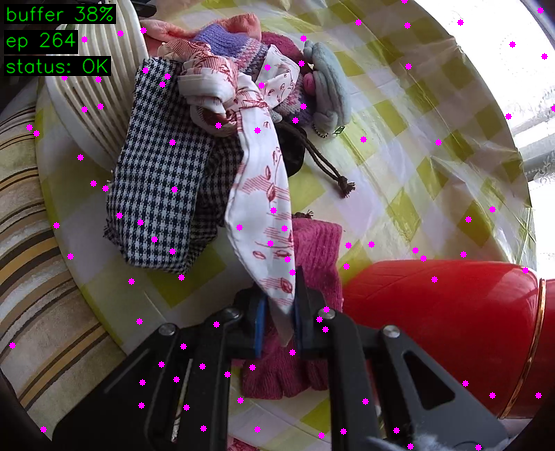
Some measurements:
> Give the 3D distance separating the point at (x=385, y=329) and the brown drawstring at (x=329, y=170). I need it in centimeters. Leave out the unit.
19.2
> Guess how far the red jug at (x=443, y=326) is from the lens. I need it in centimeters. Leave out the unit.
8.3
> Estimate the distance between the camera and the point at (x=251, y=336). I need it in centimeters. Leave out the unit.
6.7
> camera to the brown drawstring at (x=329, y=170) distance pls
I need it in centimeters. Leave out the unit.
23.1
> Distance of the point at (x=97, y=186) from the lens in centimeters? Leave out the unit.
14.6
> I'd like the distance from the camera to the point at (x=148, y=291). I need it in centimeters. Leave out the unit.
14.8
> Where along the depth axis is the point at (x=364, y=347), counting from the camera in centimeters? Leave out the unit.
6.2
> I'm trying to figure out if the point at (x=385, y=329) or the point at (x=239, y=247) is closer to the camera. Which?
point at (x=385, y=329)
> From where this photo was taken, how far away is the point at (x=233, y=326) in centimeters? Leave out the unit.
7.1
